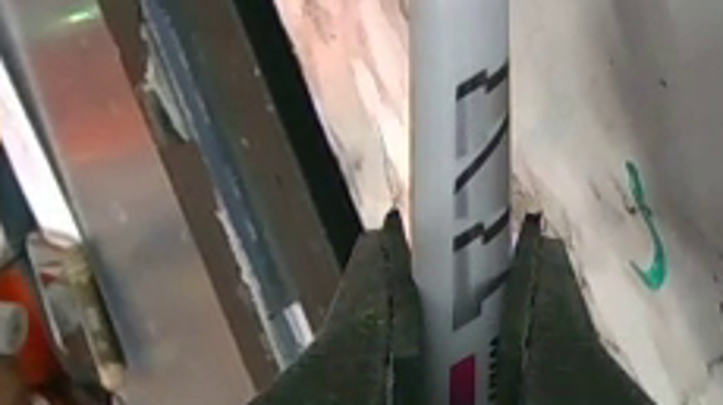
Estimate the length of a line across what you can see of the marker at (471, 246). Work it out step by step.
True size ≈ 1.0 cm
Edges: (413, 246), (510, 246)
Size in the image = 510 - 413 = 97 px
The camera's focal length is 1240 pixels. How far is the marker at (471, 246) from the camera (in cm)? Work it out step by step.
Depth = focal length × true size / size in the image = 1240 × 1.0 / 97 = 12.8 cm
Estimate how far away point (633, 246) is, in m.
0.162
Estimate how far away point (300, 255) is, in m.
0.310
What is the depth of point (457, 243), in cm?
12.2
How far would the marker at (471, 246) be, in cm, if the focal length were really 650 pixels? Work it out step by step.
Depth = focal length × true size / size in the image = 650 × 1.0 / 97 = 6.7 cm
